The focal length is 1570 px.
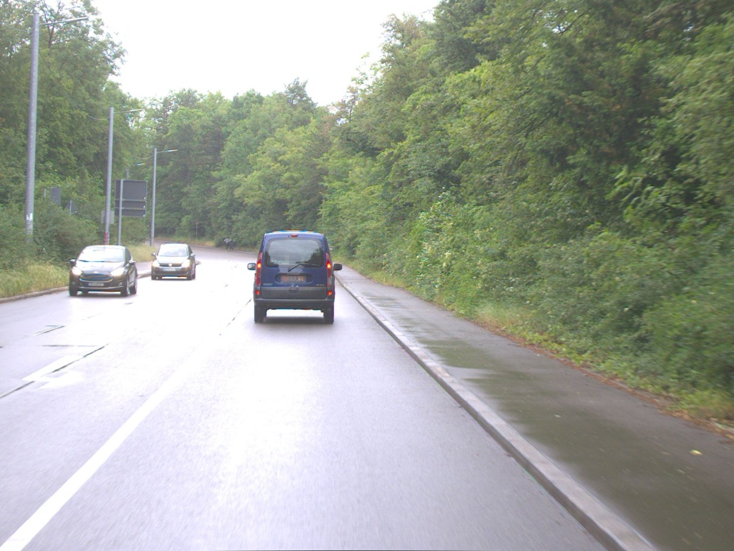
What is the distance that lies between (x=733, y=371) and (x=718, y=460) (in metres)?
2.70

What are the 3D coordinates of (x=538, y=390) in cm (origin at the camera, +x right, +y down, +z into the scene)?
(179, 119, 1644)

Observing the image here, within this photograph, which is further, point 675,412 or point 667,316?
point 667,316

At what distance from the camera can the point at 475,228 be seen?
39.4m

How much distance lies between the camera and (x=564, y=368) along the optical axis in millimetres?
19298

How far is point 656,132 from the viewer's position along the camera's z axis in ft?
68.5

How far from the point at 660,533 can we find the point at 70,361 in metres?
13.2

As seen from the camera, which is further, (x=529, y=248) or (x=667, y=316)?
(x=529, y=248)

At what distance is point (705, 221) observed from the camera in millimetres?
18015

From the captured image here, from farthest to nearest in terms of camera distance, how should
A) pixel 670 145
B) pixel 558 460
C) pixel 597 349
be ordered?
pixel 597 349, pixel 670 145, pixel 558 460

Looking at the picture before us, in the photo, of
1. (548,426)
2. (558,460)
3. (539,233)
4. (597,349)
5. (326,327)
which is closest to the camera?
(558,460)

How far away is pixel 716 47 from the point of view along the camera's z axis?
17.8 metres

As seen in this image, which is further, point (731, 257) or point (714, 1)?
point (714, 1)

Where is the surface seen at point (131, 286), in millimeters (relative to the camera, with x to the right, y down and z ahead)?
(-6872, 323, 45793)

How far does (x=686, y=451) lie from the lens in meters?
11.8

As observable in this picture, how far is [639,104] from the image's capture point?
19407 mm

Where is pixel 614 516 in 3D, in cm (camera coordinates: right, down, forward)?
(136, 132, 870)

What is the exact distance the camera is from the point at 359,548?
8.05 metres

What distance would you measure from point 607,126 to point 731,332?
21.0ft

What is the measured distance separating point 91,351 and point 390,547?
1472 centimetres

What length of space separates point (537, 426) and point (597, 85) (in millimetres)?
8578

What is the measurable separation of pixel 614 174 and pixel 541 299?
9.92 metres

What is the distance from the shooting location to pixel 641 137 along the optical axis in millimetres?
20150
